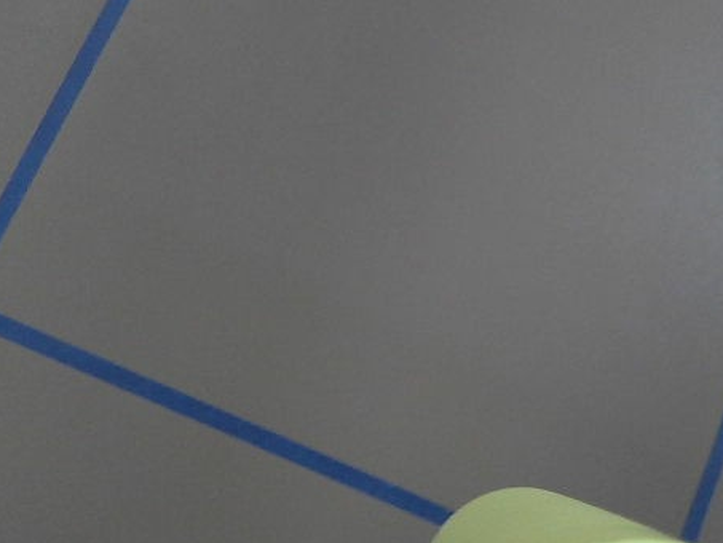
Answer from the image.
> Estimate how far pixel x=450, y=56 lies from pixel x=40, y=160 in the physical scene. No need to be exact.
23 cm
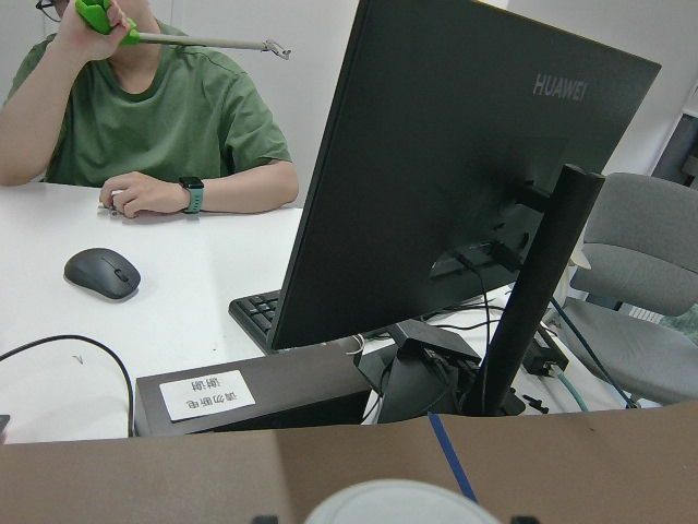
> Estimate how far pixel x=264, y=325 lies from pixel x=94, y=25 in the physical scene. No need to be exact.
53 cm
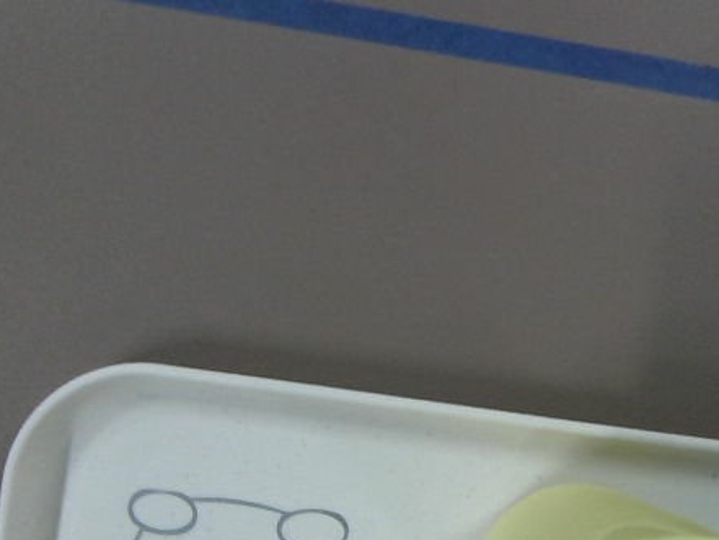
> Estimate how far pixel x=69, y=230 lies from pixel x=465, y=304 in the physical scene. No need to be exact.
11 cm
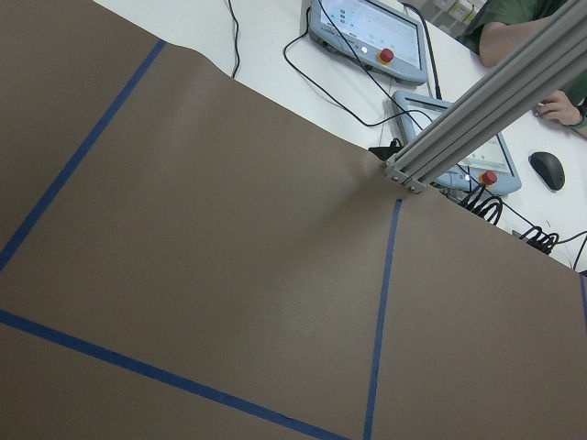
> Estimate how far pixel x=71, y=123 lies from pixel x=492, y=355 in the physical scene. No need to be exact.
61 cm
